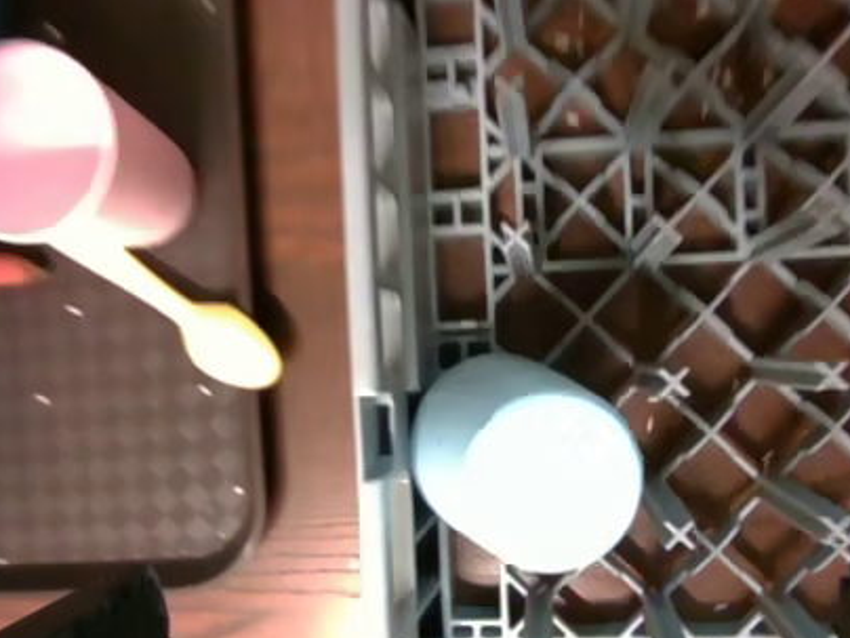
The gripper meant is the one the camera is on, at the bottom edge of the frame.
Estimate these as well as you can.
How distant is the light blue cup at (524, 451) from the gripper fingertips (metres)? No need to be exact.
Estimated at 0.11 m.
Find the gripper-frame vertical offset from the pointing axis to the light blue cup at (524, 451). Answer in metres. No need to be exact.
Shift 0.04 m down.
